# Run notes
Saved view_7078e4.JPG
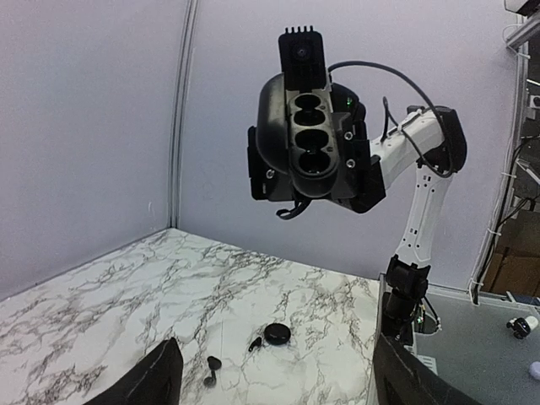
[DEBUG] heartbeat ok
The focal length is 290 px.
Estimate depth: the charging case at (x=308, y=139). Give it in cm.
around 16.5 centimetres
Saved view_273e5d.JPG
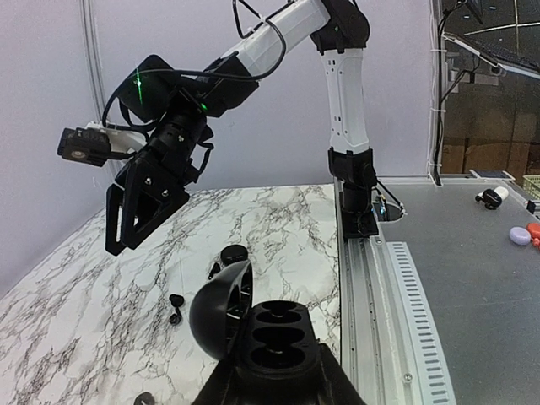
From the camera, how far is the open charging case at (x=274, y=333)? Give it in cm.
around 9.0 centimetres
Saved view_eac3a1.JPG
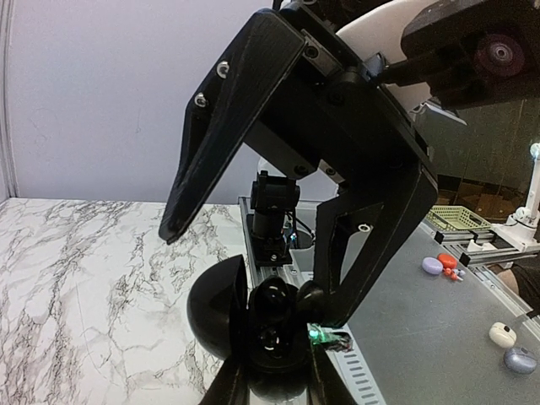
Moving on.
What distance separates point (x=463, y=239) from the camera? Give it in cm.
around 69.5 centimetres
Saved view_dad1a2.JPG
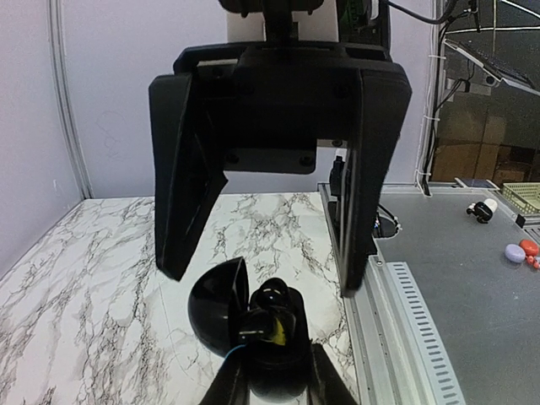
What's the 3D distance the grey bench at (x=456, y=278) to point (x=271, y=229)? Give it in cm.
around 36.2 centimetres
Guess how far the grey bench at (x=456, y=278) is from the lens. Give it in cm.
around 41.1 centimetres
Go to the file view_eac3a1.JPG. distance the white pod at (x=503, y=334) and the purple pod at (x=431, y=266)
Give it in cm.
around 21.7 centimetres
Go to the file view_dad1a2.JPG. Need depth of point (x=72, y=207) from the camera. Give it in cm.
around 70.7 centimetres
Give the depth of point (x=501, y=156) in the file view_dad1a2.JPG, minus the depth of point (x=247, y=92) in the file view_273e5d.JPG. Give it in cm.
194.5 centimetres
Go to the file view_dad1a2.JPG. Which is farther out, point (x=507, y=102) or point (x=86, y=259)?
point (x=507, y=102)
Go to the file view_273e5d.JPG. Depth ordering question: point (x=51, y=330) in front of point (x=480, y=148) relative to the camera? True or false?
true
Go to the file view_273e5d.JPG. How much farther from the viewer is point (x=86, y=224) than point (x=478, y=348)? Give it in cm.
around 44.7 centimetres
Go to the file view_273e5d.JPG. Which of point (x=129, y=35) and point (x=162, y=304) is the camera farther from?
point (x=129, y=35)
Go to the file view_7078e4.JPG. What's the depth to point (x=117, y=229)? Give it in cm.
around 75.9 centimetres
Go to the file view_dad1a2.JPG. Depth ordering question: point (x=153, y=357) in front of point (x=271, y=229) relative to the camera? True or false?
true
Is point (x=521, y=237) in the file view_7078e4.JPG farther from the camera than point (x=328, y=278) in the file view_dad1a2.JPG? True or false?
true
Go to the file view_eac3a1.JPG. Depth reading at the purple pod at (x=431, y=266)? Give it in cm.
around 52.5 centimetres
